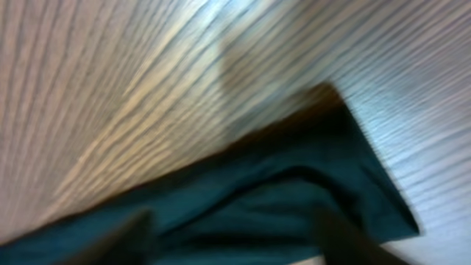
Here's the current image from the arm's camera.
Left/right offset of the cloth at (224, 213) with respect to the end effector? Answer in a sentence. To line the gripper up with the cloth, it needs to move 0.8 cm left.
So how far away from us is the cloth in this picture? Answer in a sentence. The depth at the cloth is 21.2 cm.
